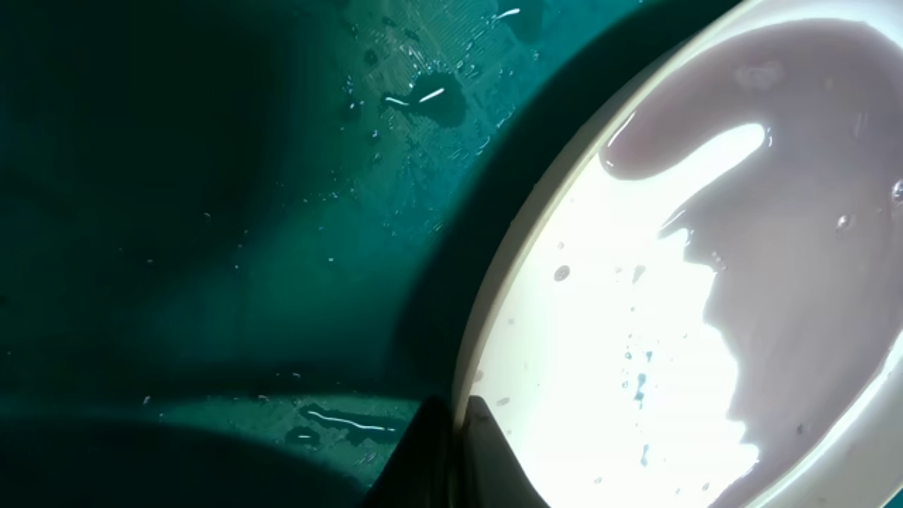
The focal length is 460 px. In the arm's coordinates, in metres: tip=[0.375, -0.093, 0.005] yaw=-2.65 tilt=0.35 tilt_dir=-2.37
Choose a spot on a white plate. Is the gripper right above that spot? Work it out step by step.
White plate: at (679, 360)
Where the gripper would land: (439, 395)
Offset right in the image ≈ 0.067 m
Offset up in the image ≈ -0.004 m
Image right, in the arm's axes = (cos(yaw), sin(yaw)) = (cos(-2.65), sin(-2.65)) = (-0.882, -0.472)
Image up, in the arm's axes = (-sin(yaw), cos(yaw)) = (0.472, -0.882)
Move = offset right × image right + offset up × image up = 0.067 × (-0.882, -0.472) + (-0.004) × (0.472, -0.882) = (-0.061, -0.028) m
Target = tip + move = (0.375, -0.093) + (-0.061, -0.028) = (0.314, -0.121) m
Distance to move = √((-0.061)² + (-0.028)²) = 0.067 m
Lined up (within 0.02 m)? 0.067 ≥ 0.02, so no
